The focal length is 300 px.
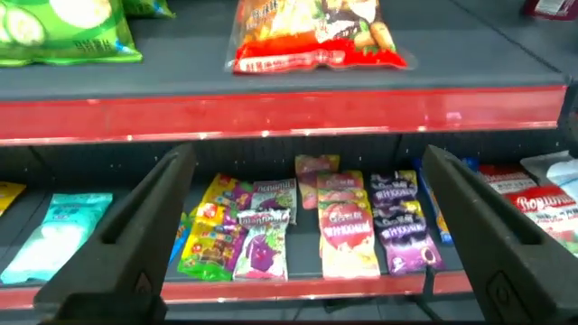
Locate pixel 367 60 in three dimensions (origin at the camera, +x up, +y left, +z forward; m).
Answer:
(0.110, -0.079, 0.301)

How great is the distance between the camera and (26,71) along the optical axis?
314mm

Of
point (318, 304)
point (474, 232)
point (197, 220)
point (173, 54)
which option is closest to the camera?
point (474, 232)

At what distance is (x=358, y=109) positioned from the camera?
0.280m

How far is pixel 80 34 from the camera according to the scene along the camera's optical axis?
1.022ft

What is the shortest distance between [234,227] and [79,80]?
0.407 meters

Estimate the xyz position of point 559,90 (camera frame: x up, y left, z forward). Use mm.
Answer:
(75, -259, 284)

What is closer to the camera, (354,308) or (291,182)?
(291,182)

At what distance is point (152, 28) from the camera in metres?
0.404

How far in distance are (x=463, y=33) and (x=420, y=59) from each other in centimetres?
11.3

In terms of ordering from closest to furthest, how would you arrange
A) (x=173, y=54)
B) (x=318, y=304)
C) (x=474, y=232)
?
(x=474, y=232) < (x=173, y=54) < (x=318, y=304)

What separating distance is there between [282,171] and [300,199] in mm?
96

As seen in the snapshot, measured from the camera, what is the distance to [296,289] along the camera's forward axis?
578mm

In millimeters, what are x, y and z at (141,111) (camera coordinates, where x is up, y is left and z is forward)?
(54, 140, 282)

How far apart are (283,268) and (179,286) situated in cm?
20.3

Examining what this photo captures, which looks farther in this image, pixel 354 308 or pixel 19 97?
pixel 354 308

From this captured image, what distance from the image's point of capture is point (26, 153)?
0.712 meters

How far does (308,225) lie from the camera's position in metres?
0.652

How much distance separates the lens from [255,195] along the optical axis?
2.300 ft

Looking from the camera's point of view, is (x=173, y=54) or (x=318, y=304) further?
(x=318, y=304)

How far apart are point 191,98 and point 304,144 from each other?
463 mm

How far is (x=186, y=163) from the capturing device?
0.377ft

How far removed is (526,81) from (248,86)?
0.269m
